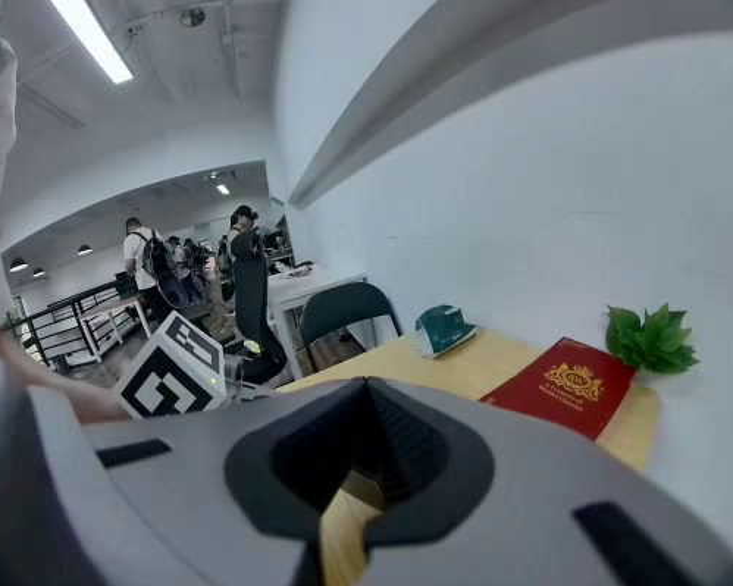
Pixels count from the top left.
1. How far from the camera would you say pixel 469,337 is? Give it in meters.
0.554 meters
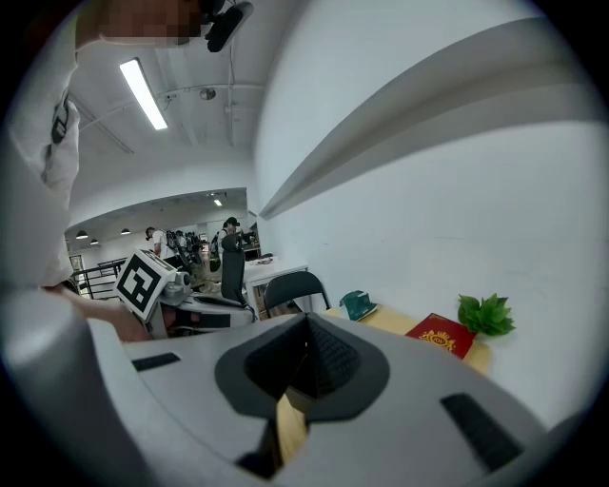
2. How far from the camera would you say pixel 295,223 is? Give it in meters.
1.425 meters
